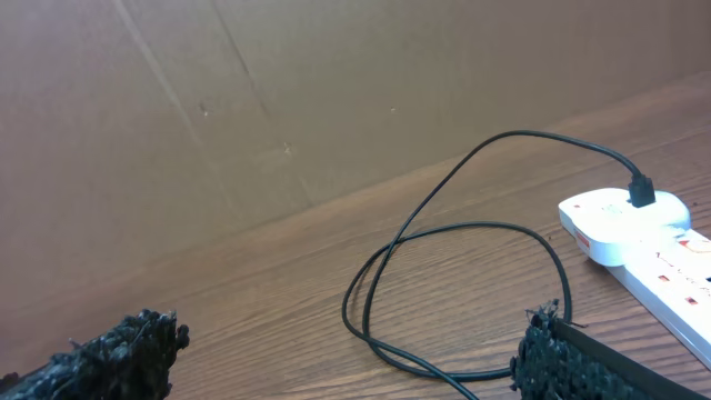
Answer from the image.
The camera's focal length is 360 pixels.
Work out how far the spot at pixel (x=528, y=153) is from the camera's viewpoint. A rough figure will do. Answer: 52 centimetres
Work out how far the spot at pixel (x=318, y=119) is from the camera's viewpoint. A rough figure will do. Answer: 60 centimetres
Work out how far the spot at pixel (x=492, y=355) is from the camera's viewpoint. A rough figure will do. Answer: 27 centimetres
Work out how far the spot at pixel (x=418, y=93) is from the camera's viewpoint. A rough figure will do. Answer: 57 centimetres
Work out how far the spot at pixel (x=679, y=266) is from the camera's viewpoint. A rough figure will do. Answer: 25 centimetres
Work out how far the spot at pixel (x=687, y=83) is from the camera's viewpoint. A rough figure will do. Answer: 51 centimetres
